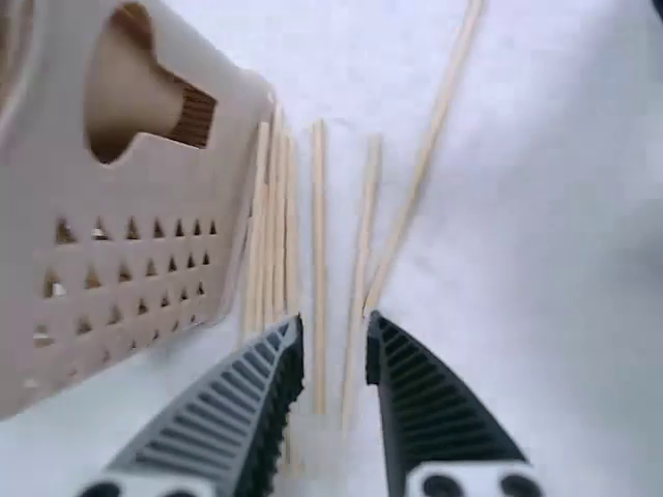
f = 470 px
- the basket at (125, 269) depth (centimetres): 17
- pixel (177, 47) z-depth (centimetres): 17
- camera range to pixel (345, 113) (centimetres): 24
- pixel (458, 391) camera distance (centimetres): 10
